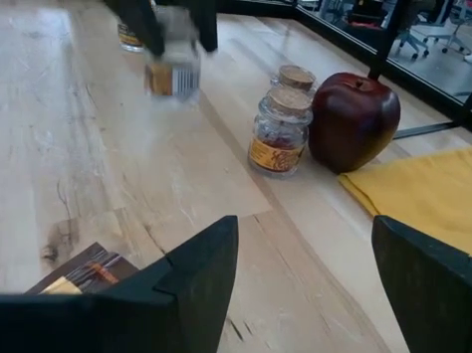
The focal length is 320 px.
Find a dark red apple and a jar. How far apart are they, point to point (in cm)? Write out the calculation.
Dark red apple: pixel (354, 103), depth ≈ 22.5 cm
Jar: pixel (284, 117), depth ≈ 21.6 cm
Offset in the image plane ≈ 5.1 cm
Depth offset = 22.5 − 21.6 = 0.9 cm
Straight-line distance = √(offset in the image plane² + depth offset²) = √(5.1² + 0.9²) = 5.2 cm
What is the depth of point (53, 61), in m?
0.307
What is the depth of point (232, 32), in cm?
49.2
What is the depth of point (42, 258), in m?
0.158
